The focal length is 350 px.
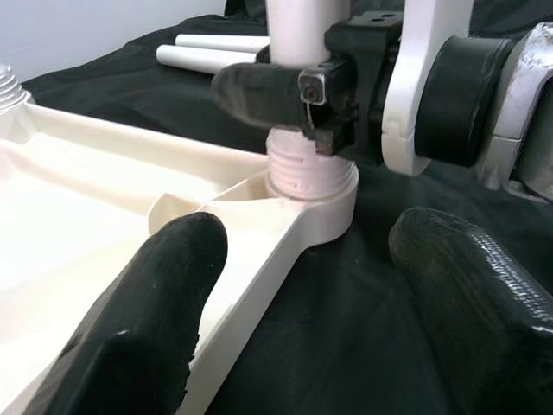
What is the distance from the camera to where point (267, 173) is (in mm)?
223

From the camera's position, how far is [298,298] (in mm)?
199

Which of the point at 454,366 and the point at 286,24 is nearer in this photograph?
the point at 454,366

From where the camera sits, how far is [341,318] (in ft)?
0.618

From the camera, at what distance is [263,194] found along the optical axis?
0.769ft

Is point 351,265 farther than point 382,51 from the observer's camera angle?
Yes

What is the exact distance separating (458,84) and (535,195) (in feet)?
0.155

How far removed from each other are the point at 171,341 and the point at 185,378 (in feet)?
0.048

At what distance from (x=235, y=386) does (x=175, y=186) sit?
15.7cm

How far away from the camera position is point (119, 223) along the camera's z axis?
251mm

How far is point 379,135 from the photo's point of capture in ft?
0.450

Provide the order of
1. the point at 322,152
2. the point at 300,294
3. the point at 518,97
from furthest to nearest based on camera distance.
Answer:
1. the point at 300,294
2. the point at 322,152
3. the point at 518,97

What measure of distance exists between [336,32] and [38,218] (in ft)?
0.831

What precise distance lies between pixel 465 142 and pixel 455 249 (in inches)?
2.41

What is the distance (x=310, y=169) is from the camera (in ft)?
0.620

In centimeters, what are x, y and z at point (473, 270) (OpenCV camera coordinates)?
(3.7, 1.2, 6.7)

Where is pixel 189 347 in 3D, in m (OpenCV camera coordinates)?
(-0.019, 0.030, 0.074)

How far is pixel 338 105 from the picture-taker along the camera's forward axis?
0.135 metres

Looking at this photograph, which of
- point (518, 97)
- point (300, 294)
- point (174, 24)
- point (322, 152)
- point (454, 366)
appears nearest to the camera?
point (454, 366)

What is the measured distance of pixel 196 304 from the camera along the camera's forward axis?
0.077 metres

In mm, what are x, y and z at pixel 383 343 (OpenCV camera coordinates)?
(51, 70, 177)

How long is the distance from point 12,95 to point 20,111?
2.0cm

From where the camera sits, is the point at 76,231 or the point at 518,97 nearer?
the point at 518,97
